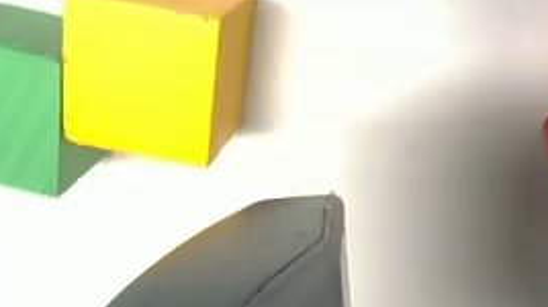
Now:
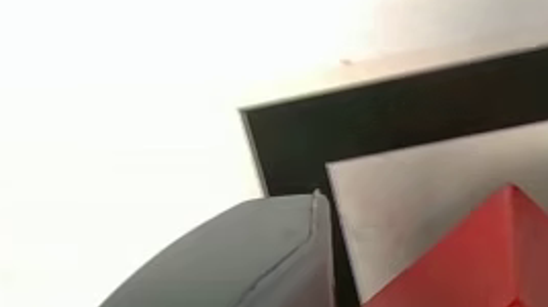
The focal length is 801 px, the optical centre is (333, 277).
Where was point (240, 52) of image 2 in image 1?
out of view
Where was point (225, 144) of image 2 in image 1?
out of view
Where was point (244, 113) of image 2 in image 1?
out of view
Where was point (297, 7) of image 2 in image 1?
out of view
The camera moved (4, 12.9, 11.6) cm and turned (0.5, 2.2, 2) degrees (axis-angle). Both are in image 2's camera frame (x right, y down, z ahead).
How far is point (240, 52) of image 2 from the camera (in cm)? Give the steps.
In image 1: out of view, so can't triangulate
Estimated depth ≈ 19.0 cm
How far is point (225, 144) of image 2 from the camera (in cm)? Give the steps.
In image 1: out of view, so can't triangulate
Estimated depth ≈ 20.1 cm
